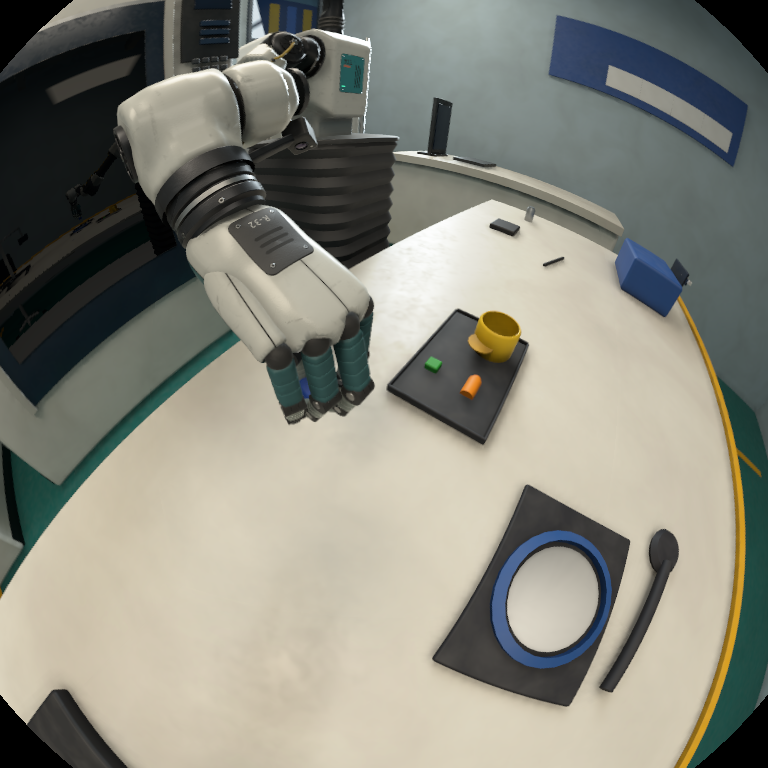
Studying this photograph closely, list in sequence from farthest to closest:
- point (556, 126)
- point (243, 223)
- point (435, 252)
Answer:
point (556, 126) → point (435, 252) → point (243, 223)

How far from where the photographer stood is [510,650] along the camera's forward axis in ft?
0.592

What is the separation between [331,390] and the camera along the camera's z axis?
0.560 ft

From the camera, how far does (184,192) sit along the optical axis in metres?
0.107

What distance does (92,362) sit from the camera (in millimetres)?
881

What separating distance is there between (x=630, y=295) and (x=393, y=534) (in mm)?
998

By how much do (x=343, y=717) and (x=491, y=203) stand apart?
1.582 meters

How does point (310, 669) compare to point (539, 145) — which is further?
point (539, 145)

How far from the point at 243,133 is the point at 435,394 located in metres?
0.348

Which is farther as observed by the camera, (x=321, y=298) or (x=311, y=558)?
(x=311, y=558)

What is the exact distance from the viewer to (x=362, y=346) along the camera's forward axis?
16.8 centimetres

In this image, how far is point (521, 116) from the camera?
169.4cm

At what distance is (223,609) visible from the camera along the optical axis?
203 millimetres

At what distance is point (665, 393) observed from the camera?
0.430 metres

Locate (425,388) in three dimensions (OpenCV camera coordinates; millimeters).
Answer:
(54, 6, 388)

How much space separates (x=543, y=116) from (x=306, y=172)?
8.709ft

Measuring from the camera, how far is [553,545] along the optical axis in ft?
0.837

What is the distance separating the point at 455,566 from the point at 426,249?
0.679m

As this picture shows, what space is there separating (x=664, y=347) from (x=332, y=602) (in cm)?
90.9

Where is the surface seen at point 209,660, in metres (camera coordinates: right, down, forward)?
(-0.170, 0.269, 0.163)

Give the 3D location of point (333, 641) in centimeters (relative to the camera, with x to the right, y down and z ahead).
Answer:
(-4.7, 23.7, 19.9)

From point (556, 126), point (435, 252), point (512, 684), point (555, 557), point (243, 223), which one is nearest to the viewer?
point (243, 223)

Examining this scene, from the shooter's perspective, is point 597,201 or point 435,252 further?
point 597,201
